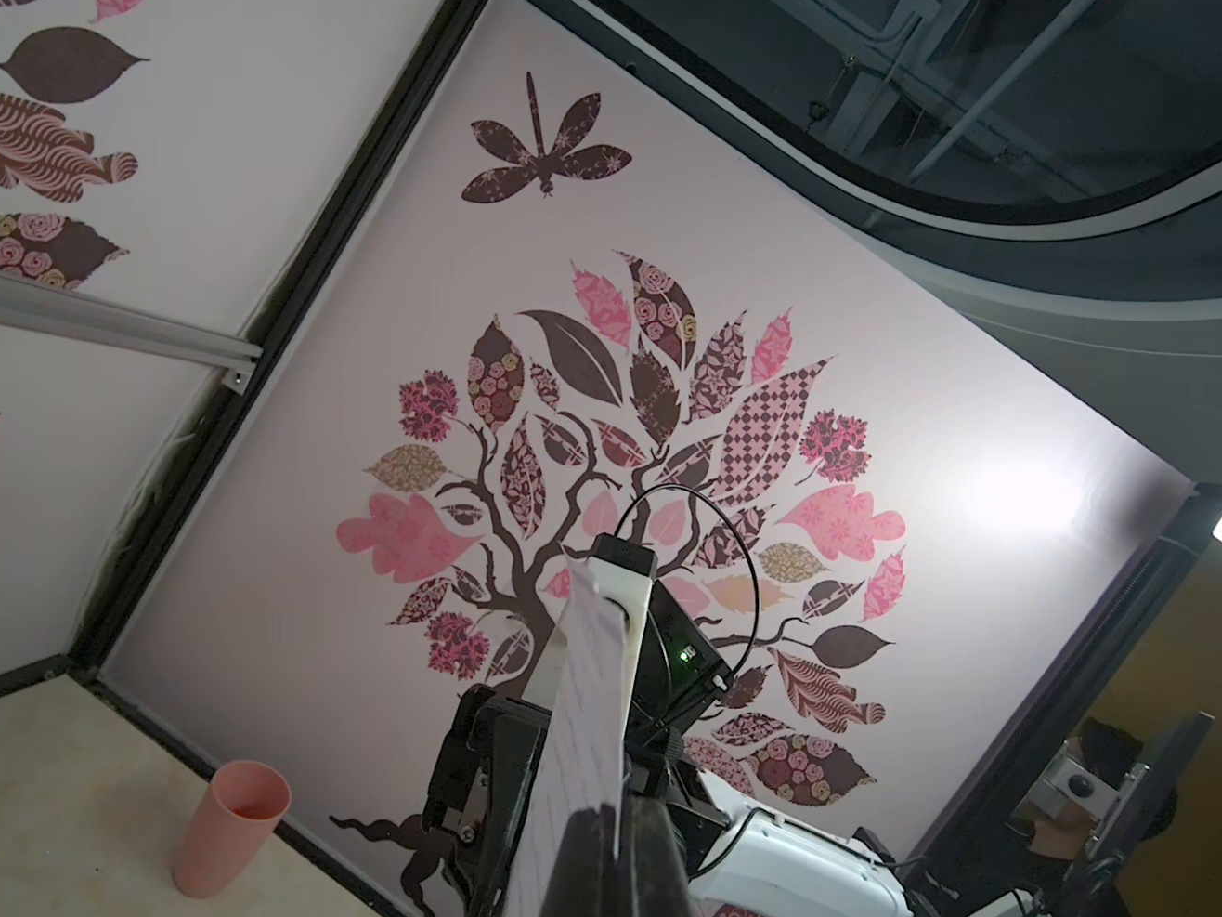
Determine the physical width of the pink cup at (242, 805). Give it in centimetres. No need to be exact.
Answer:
7
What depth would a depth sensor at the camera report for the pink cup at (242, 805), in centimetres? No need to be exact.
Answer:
66
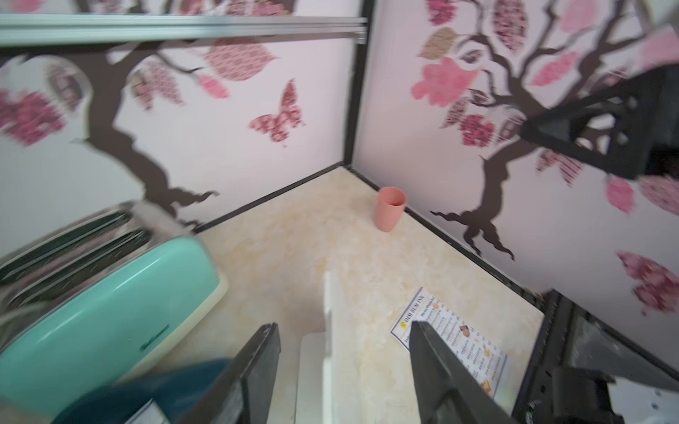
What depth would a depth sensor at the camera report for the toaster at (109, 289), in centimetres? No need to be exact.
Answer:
31
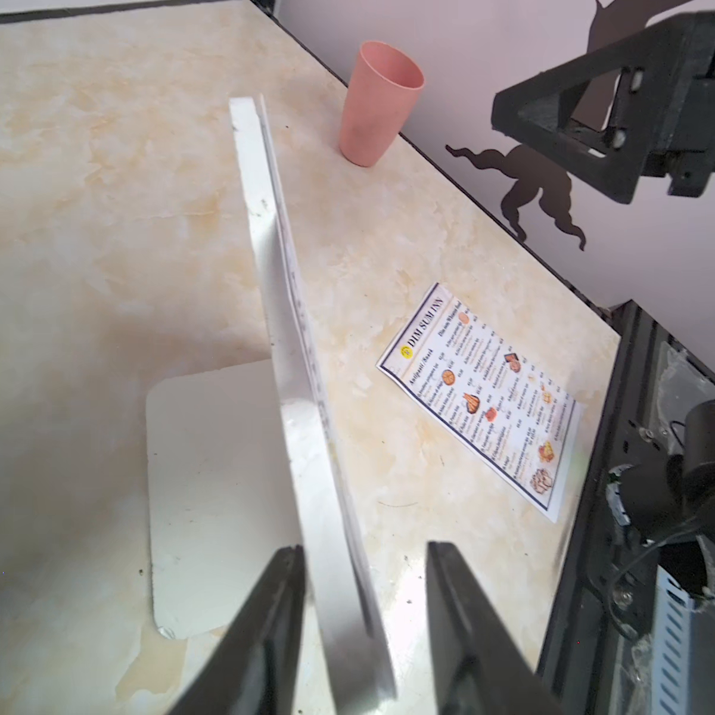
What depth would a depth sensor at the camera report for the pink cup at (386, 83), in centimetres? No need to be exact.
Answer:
41
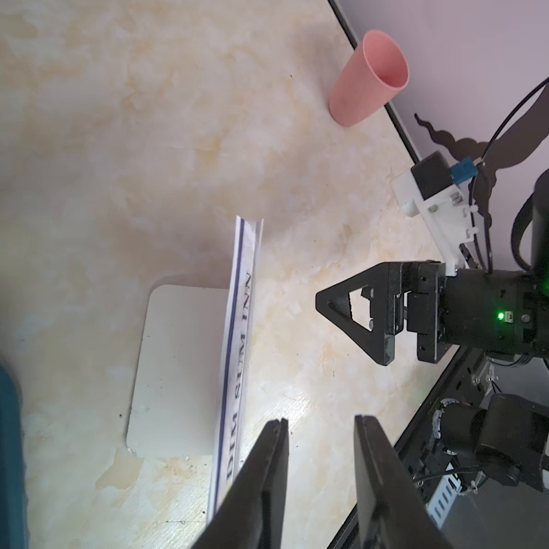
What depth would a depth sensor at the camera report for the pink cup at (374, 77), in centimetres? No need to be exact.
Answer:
38
